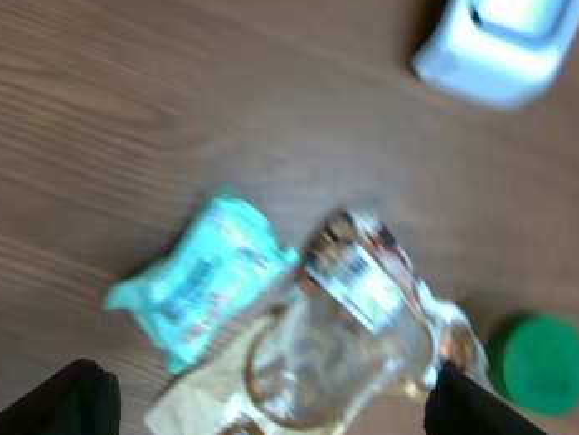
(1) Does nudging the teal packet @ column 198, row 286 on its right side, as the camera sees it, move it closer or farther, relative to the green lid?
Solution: farther
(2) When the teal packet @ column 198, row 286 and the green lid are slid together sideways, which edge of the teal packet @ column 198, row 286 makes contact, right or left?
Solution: right
